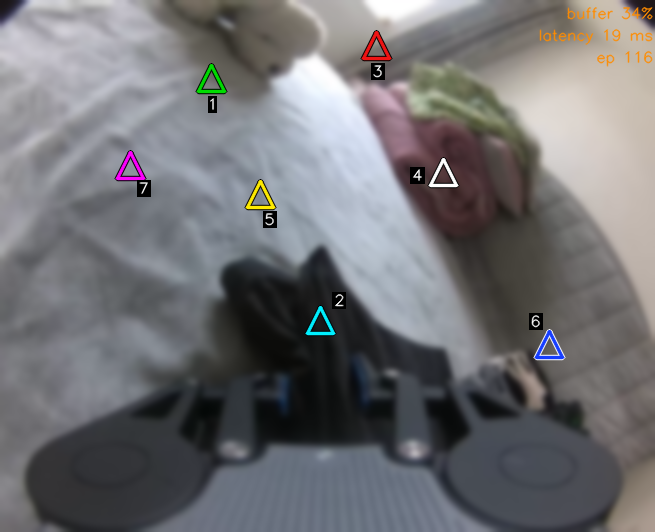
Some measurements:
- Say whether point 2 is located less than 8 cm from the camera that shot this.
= nope
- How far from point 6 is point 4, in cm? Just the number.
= 67.9
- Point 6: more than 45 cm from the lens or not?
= yep
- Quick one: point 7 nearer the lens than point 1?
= yep
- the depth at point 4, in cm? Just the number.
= 91.8
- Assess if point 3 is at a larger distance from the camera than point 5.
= yep
